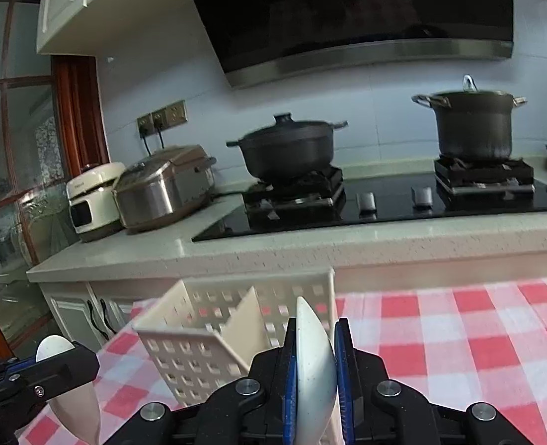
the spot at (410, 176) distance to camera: 799 millimetres
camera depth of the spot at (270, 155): 684 millimetres
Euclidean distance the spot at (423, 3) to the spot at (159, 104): 1020 millimetres
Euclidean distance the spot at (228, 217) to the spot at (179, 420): 674 millimetres
